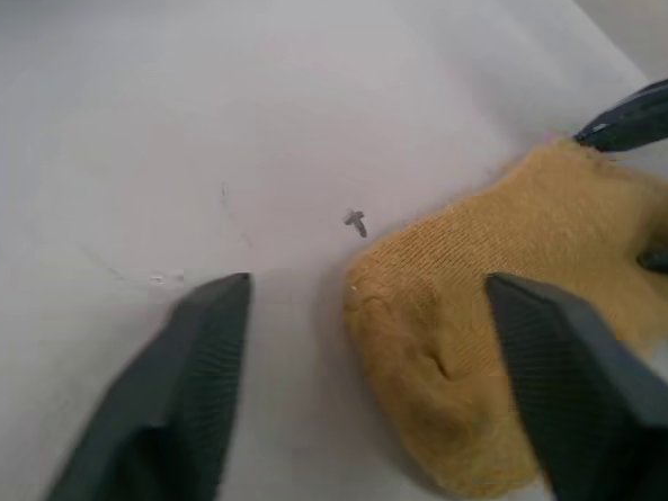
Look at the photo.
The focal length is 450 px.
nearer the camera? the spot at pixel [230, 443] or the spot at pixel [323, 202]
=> the spot at pixel [230, 443]
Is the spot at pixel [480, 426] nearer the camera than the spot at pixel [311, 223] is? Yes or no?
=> yes
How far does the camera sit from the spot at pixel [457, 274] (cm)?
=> approx. 12.7 cm
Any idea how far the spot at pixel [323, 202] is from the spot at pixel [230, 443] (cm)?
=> approx. 6.7 cm
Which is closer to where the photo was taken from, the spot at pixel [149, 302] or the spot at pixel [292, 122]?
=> the spot at pixel [149, 302]
